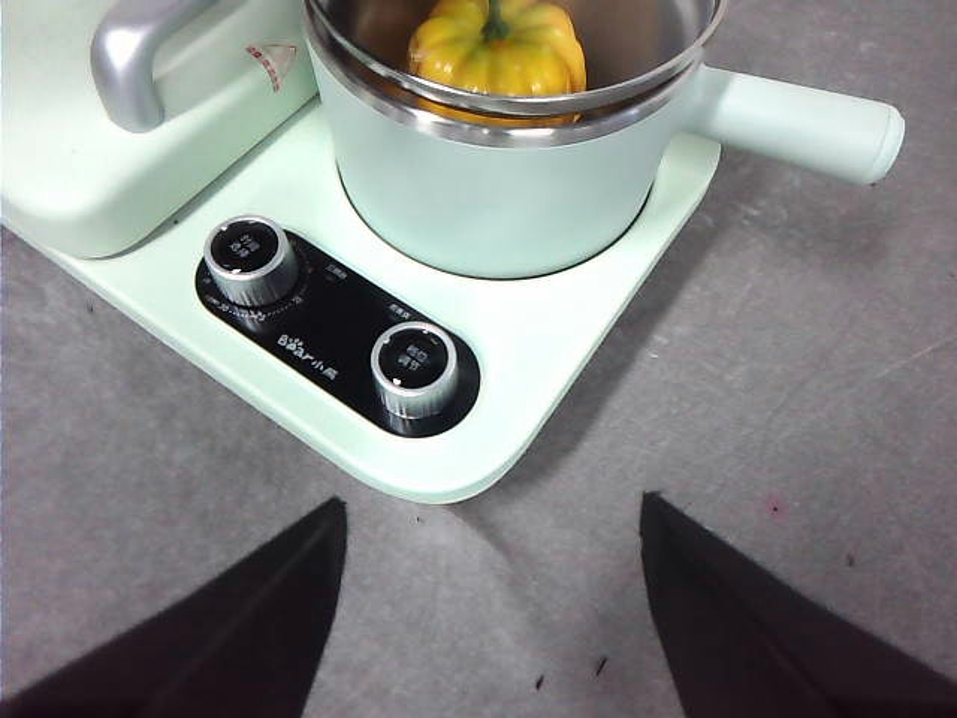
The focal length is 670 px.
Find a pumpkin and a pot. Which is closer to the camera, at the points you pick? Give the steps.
Pumpkin: at (500, 50), depth ≈ 29.1 cm
Pot: at (494, 193), depth ≈ 24.8 cm
Depths: 24.8 < 29.1
Closer to the camera: pot
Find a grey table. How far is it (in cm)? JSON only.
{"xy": [808, 389], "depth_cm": 34.0}
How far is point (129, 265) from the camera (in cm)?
29.0
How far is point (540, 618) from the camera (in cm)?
28.4
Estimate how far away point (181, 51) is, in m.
0.29
